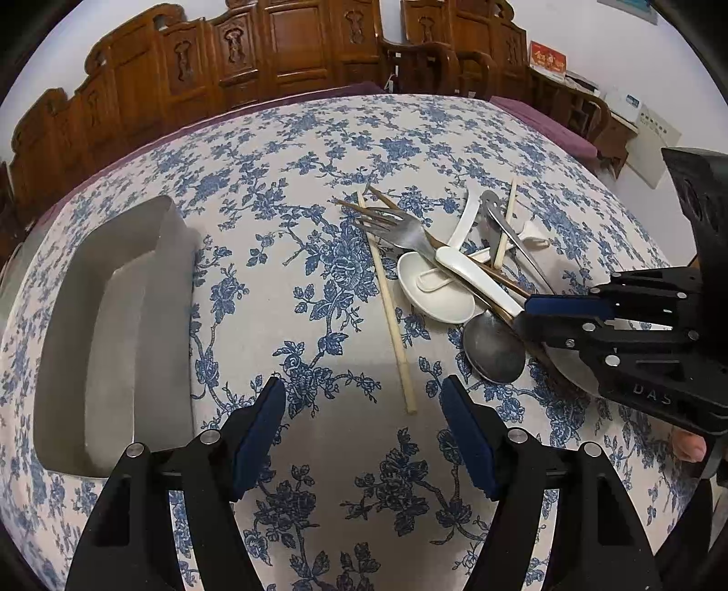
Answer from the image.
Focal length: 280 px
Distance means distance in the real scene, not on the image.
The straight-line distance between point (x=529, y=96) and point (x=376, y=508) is 1.701 m.
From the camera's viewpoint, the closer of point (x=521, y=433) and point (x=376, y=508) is point (x=521, y=433).
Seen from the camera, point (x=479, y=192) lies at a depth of 0.253 m.
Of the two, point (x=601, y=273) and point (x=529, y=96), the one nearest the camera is point (x=601, y=273).
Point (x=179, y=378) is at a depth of 0.135 m.
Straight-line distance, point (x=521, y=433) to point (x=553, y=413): 0.094 m.
